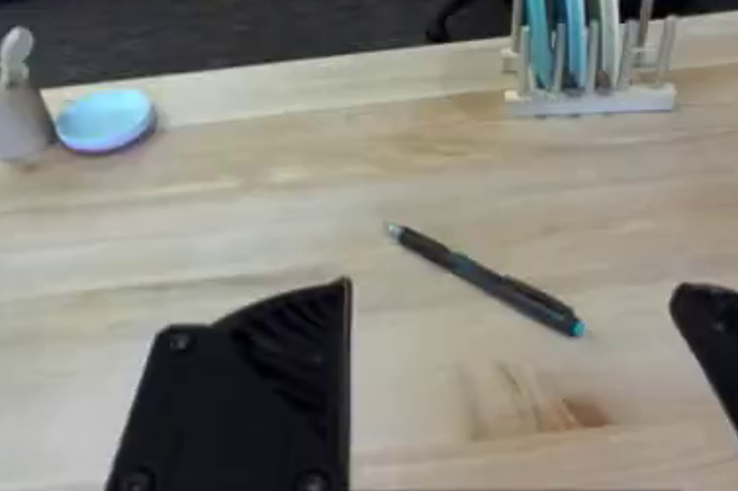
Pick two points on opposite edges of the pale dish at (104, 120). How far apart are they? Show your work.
Actual size ~ 8.9 cm
Opposite edges: (55, 124), (157, 119)
Apparent size = sqrt((157 - 55)**2 + (124 - 119)**2) = 102 px
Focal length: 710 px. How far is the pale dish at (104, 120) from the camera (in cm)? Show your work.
Depth = focal length * actual size / apparent size = 710 * 8.9 / 102 = 62.0 cm
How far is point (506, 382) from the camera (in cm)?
38.6
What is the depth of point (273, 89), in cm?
62.8
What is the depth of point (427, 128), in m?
0.563
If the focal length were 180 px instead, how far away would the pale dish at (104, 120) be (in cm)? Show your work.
Depth = focal length * actual size / apparent size = 180 * 8.9 / 102 = 15.7 cm
